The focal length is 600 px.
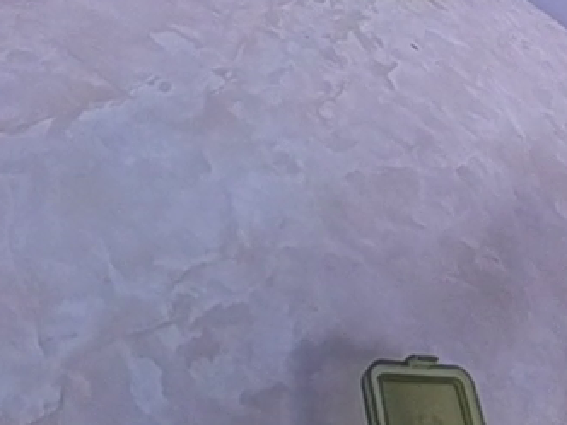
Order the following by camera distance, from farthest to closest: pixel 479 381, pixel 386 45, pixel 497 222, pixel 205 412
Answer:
pixel 386 45
pixel 497 222
pixel 479 381
pixel 205 412

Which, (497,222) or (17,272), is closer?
(17,272)

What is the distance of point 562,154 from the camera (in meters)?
0.289

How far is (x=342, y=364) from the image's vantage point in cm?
14.8

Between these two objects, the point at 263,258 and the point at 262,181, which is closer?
the point at 263,258

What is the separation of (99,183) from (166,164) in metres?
0.022

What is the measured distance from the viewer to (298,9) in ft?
0.935

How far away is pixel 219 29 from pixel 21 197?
126 millimetres

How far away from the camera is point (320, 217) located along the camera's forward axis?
0.599ft

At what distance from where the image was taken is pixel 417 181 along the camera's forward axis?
217 mm

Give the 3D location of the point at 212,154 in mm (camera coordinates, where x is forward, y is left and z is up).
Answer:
(185, 22, 18)

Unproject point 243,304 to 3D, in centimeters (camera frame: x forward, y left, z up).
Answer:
(14.9, 1.0, -2.3)

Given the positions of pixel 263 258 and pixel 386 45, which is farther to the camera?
pixel 386 45

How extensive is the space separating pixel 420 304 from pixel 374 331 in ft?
0.072

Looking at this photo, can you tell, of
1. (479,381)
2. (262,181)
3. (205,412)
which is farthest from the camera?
(262,181)

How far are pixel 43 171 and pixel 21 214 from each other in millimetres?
17

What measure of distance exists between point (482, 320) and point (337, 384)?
6.1 cm

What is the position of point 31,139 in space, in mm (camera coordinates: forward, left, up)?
(163, 72, 22)

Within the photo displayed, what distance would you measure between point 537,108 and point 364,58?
0.114 metres

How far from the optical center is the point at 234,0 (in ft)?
0.877

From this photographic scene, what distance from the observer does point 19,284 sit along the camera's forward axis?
0.129 m

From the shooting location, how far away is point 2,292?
4.97 inches

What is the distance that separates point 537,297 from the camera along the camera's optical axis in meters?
0.198
